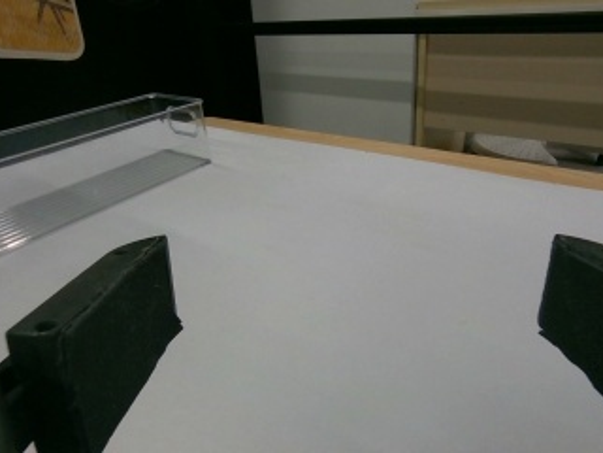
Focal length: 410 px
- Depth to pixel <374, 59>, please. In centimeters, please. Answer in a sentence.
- Seen from the camera, pixel <374, 59> lies at a depth of 149.3 centimeters.
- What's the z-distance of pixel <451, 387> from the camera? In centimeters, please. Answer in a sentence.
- Seen from the camera, pixel <451, 387> lies at a depth of 19.5 centimeters.
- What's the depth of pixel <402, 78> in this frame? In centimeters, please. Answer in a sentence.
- Along the camera's viewing axis, pixel <402, 78> is 145.9 centimeters out.
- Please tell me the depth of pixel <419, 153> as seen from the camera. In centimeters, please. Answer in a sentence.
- Relative to the camera, pixel <419, 153> sits at a depth of 52.7 centimeters.
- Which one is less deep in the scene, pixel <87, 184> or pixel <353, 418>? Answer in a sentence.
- Of pixel <87, 184> and pixel <353, 418>, the lower depth value goes to pixel <353, 418>.
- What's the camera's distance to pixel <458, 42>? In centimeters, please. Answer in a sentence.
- The estimated depth of pixel <458, 42> from the camera is 131.6 centimeters.
